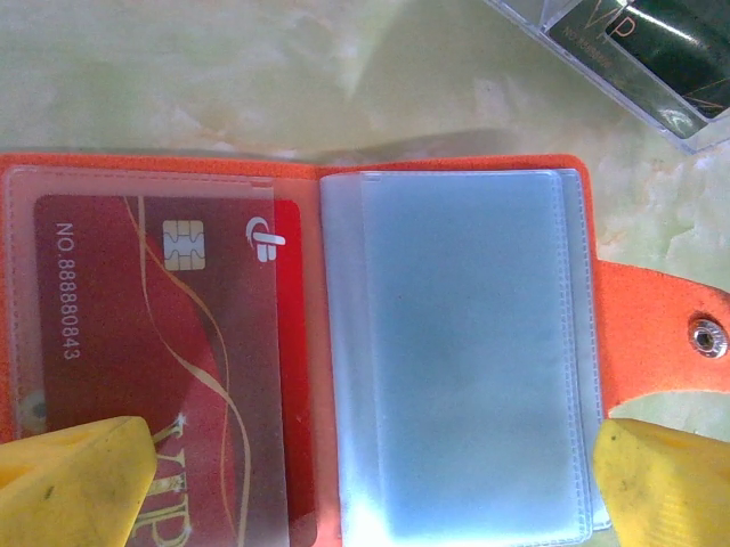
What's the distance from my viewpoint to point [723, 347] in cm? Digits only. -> 11.8
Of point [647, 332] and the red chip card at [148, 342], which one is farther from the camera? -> point [647, 332]
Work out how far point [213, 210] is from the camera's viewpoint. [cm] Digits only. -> 10.2
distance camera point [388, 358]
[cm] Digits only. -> 11.1
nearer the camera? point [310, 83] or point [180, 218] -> point [180, 218]
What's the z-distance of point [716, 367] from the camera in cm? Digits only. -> 11.9
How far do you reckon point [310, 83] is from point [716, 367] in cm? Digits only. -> 13.4
